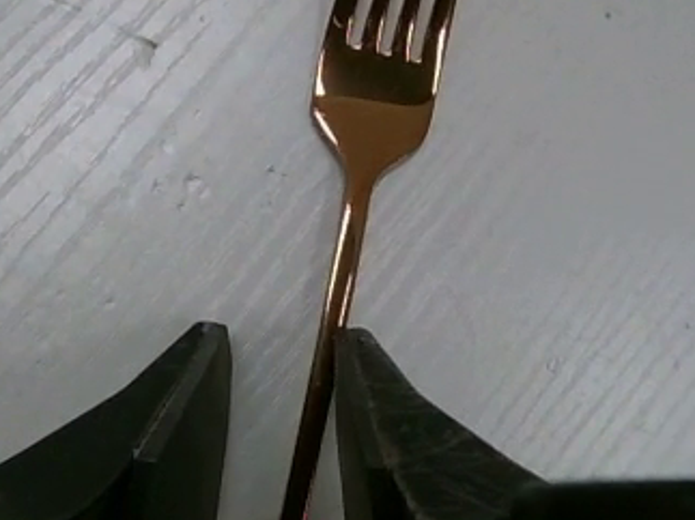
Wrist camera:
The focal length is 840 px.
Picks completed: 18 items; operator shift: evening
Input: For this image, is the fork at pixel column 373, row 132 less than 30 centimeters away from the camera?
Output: Yes
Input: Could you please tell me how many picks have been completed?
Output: 18 items
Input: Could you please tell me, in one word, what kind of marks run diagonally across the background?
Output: Lines
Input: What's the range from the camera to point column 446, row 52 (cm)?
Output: 16.0
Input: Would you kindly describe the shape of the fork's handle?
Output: The handle is long, slender and fairly straight.
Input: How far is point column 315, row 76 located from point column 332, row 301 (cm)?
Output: 4.2
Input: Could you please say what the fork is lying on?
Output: It is lying on a pale, whitish-grey surface.
